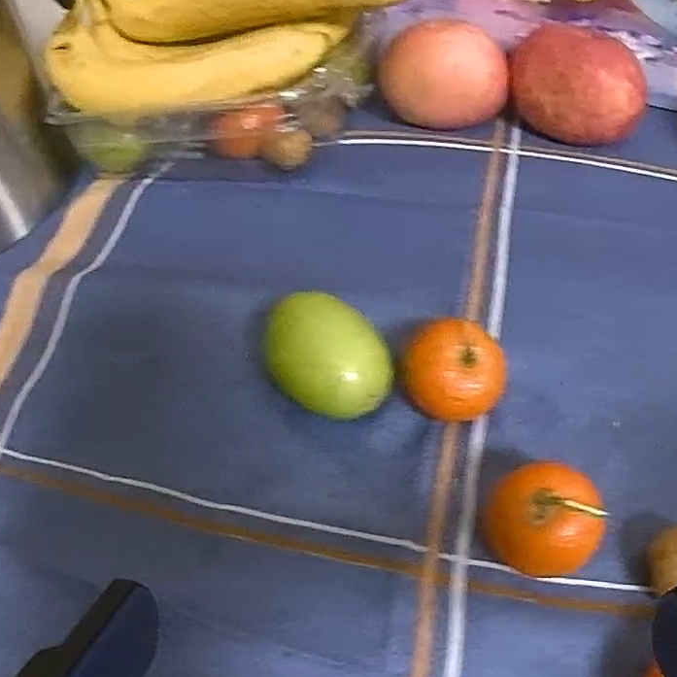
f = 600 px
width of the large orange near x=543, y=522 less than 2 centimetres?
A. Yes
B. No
B.
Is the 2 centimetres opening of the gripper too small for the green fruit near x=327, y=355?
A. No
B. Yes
B.
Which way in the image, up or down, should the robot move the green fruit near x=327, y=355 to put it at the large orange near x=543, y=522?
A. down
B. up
A.
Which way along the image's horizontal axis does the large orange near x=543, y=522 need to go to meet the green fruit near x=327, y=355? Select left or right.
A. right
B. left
B.
